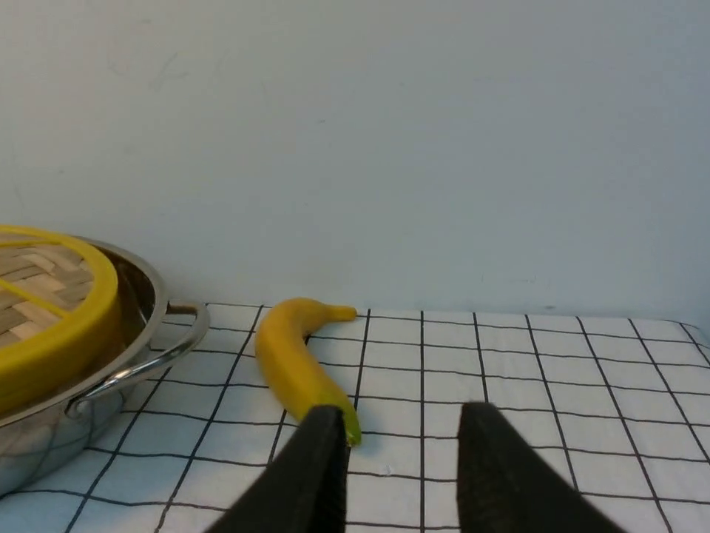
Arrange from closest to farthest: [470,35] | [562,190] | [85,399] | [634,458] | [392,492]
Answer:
[85,399], [392,492], [634,458], [470,35], [562,190]

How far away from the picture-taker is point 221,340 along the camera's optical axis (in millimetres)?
548

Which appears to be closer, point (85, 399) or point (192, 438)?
point (85, 399)

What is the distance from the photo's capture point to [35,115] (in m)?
0.55

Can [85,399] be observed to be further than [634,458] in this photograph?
No

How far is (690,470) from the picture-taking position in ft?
1.40

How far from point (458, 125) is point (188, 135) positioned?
218 millimetres

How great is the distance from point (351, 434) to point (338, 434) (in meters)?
0.33

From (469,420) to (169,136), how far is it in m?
0.49

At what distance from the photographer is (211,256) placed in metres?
0.59

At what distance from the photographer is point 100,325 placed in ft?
1.35

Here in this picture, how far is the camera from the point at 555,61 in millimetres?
515

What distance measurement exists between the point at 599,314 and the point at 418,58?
0.28 meters

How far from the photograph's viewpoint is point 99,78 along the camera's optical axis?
1.757 ft

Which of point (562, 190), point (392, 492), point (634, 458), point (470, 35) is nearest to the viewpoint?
point (392, 492)

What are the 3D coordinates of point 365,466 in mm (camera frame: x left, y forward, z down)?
(-7, 417, 125)

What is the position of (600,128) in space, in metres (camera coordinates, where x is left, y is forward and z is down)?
(-0.197, 0.535, -0.111)

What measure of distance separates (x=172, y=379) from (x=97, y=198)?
18.0 centimetres

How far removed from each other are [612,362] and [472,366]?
118 millimetres

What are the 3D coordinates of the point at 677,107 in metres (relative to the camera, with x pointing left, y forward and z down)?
(-0.254, 0.525, -0.125)

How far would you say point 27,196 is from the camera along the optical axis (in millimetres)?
576

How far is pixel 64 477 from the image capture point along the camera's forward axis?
15.74 inches
